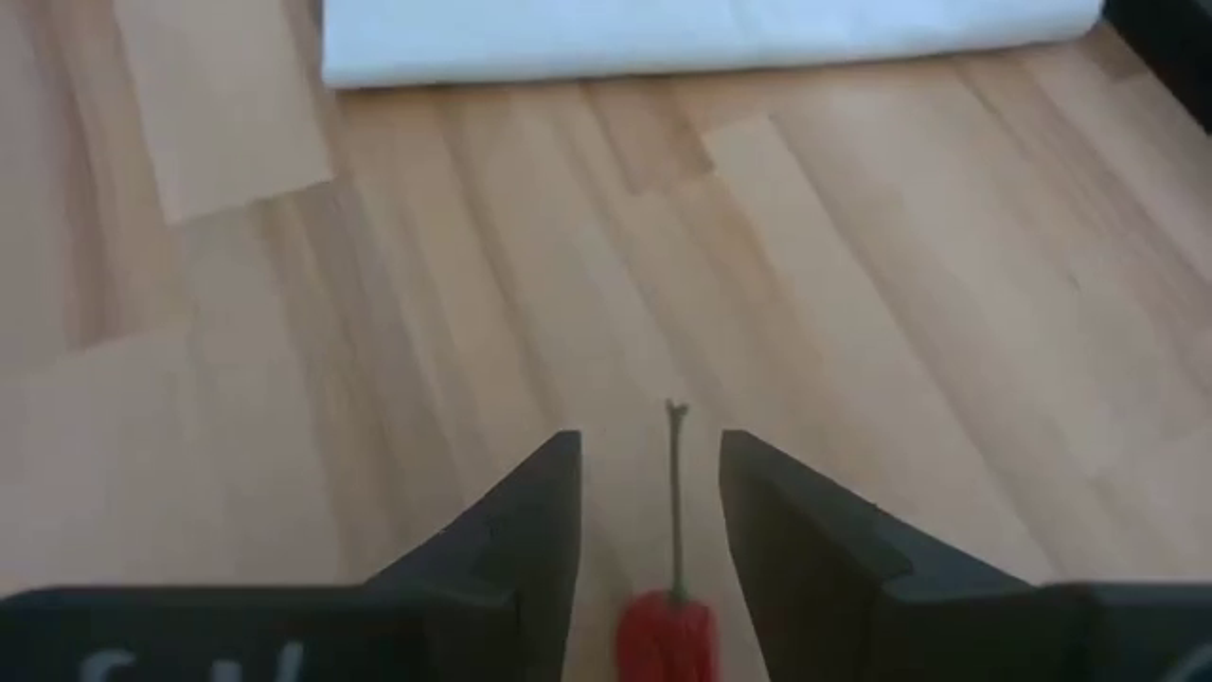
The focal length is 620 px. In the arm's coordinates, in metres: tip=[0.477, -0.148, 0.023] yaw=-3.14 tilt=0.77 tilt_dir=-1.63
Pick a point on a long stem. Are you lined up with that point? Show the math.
Long stem: at (677, 502)
Spot straight below the gripper: (641, 479)
Offset right in the image: about 0.008 m
Offset up in the image: about -0.005 m
Image right, in the arm's axes = (cos(yaw), sin(yaw)) = (cos(-3.14), sin(-3.14)) = (-1.000, -0.002)
Image up, in the arm's axes = (-sin(yaw), cos(yaw)) = (0.002, -1.000)
Move = offset right * image right + offset up * image up = 0.008 * (-1.000, -0.002) + (-0.005) * (0.002, -1.000) = (-0.008, 0.005) m
New position = tip + move = (0.477, -0.148) + (-0.008, 0.005) = (0.469, -0.143) m
Length of the move = sqrt((-0.008)^2 + 0.005^2) = 0.009 m
Lined up (within 0.02 m)? 0.009 < 0.02, so yes
